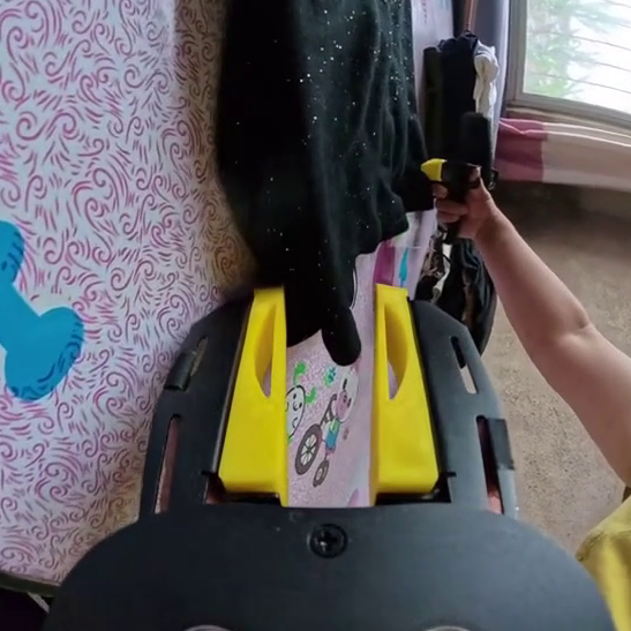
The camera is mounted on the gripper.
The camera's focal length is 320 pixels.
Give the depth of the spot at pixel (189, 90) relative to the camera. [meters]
It's roughly 0.077 m from the lens.
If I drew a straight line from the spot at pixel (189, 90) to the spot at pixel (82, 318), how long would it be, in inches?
~2.7 in
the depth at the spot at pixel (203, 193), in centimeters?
Close to 9.4 cm.
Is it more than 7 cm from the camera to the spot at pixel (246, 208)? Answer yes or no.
Yes.
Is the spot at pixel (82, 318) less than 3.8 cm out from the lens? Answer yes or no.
No.
